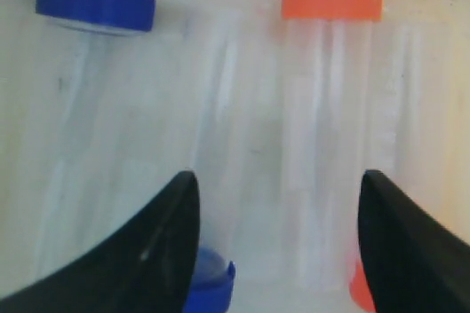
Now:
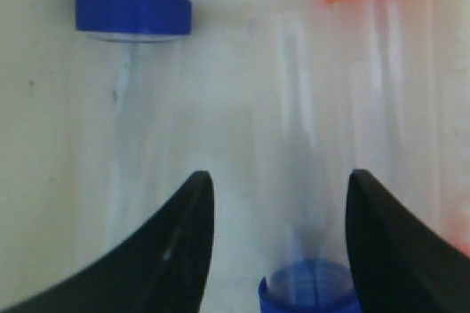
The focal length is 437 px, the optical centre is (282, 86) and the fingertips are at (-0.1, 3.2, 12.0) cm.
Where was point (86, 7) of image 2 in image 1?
out of view
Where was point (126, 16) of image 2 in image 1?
[90, 6]
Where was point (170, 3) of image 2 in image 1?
out of view
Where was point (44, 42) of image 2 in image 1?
[4, 21]
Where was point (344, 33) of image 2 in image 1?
[294, 49]
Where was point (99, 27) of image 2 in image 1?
[61, 13]
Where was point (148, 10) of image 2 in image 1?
[113, 3]
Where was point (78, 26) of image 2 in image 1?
[38, 9]
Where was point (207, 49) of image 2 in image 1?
[162, 46]
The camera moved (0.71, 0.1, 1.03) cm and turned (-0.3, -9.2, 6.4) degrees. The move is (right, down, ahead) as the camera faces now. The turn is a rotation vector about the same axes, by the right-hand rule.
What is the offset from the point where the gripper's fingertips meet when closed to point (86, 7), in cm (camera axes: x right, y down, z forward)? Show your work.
Match in image 1: out of view, so can't triangulate
Depth ~ 12.4 cm
Right of the camera = (x - centre x) * depth / focal length = (86 - 282) * 12.4 / 437 = -5.6 cm
Down from the camera = (y - centre y) * depth / focal length = (7 - 86) * 12.4 / 437 = -2.2 cm
From the fingertips = (right, down, depth) - fingertips = (-5.6, -2.2, 12.4) - (-0.1, 3.2, 12.0) = (-5.5, -5.4, 0.4) cm
Would the fingertips close on that exact spot? no
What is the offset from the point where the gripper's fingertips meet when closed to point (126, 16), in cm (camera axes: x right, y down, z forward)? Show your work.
Match in image 1: (90, 6)
Lens distortion: small
Corrected for the turn = (90, 6) rotated by (0.3, 9.2, -6.4) degrees = (161, 25)
Shift in x = 161 - 126 = 35 px
Pixels from centre = 161 - 282 = -121 px
Depth = (focal length * move right - pixels from centre * move ahead) / shift = (437 * 0.71 - (-121) * 1.03) / 35 = (310.27 - (-124.63)) / 35 = 434.9 / 35 = 12.4 cm
Right of the camera = (x - centre x) * depth / focal length = (126 - 282) * 12.4 / 437 = -4.4 cm
Down from the camera = (y - centre y) * depth / focal length = (16 - 86) * 12.4 / 437 = -2.0 cm
From the fingertips = (right, down, depth) - fingertips = (-4.4, -2.0, 12.4) - (-0.1, 3.2, 12.0) = (-4.3, -5.2, 0.4) cm
Would the fingertips close on that exact spot? no
